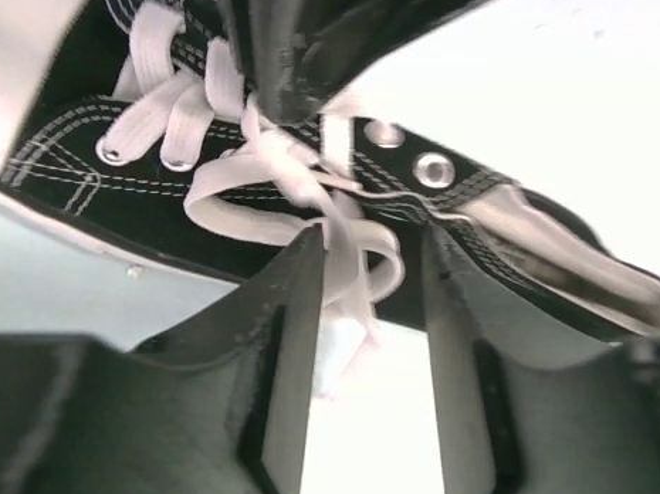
> Which direction should a lid resting on the black arm mount at (561, 420) be shifted in the image to cover the shoe at (84, 94) instead, left or right?
left
> If I tell the robot to shift its gripper leftward in the camera frame, will that help it reach the shoe at (84, 94)?
yes
